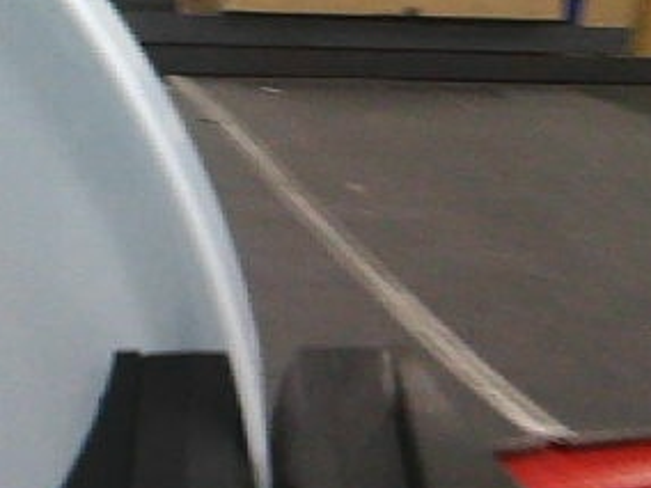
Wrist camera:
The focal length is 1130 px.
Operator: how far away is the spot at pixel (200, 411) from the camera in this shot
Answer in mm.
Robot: 102
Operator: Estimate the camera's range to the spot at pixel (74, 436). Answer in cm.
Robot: 13.3
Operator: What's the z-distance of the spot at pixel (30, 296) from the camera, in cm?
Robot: 13.8
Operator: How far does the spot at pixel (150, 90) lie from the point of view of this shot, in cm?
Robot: 11.3
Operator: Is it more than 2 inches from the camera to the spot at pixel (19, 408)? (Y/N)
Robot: Y
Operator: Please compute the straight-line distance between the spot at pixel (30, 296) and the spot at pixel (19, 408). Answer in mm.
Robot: 14
